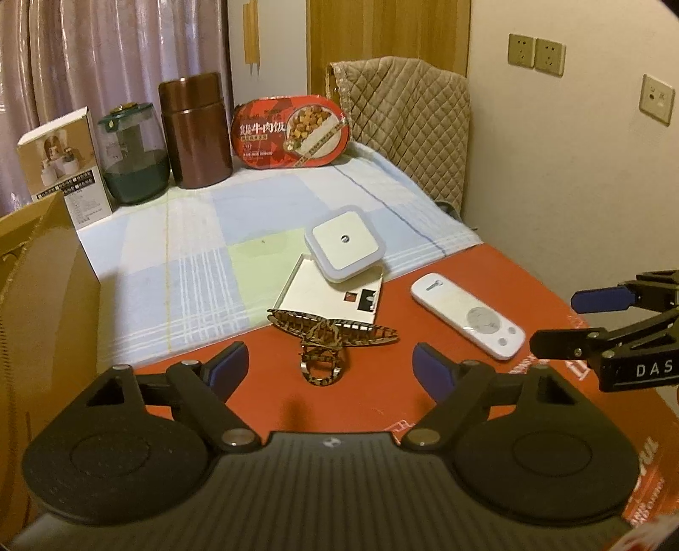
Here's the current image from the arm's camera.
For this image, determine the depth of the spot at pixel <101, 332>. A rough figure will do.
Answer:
Depth: 0.25 m.
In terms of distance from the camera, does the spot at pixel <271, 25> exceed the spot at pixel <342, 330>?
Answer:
yes
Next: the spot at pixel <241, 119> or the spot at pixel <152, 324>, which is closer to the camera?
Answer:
Going with the spot at pixel <152, 324>.
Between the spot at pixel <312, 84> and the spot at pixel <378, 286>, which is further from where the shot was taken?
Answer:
I think the spot at pixel <312, 84>.
